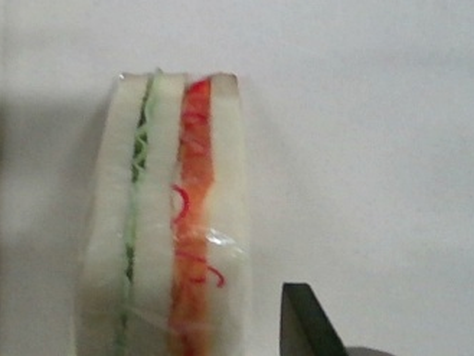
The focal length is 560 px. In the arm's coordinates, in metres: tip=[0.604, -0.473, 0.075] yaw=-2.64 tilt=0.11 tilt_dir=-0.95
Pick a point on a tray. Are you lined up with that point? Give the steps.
Tray: pixel (419, 45)
Spot straight below the gripper: (120, 290)
Offset right in the picture ≈ 0.117 m
Offset up in the picture ≈ 0.074 m
Picture right, in the arm's axes = (cos(yaw), sin(yaw)) = (cos(-2.64), sin(-2.64)) = (-0.877, -0.481)
Picture up, in the arm's axes = (-sin(yaw), cos(yaw)) = (0.481, -0.877)
Move = offset right × picture right + offset up × picture up = 0.117 × (-0.877, -0.481) + 0.074 × (0.481, -0.877) = (-0.067, -0.121) m
Goal = tip + move = (0.604, -0.473) + (-0.067, -0.121) = (0.537, -0.594) m
Length of the move = √((-0.067)² + (-0.121)²) = 0.138 m
Lined up (within 0.02 m)? 0.138 ≥ 0.02, so no
